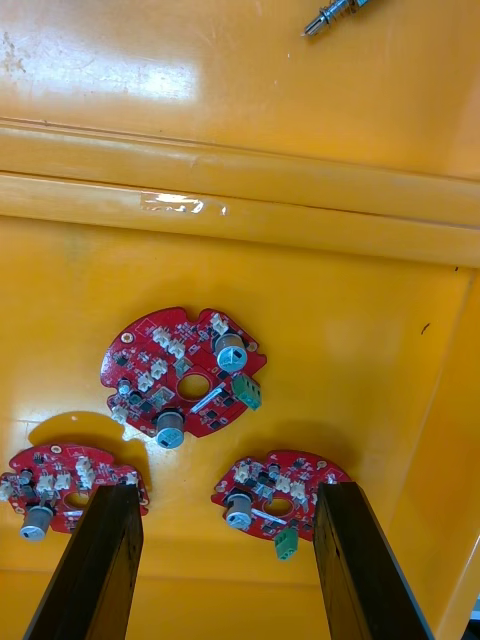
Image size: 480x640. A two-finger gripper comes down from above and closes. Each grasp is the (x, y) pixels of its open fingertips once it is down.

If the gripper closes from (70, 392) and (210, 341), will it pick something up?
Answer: No

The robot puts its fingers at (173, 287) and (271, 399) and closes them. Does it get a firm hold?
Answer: Yes

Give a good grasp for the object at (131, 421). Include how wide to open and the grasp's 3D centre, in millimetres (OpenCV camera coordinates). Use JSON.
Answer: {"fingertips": [[129, 434], [264, 381]], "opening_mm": 90, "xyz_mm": [-21, 60, 239]}

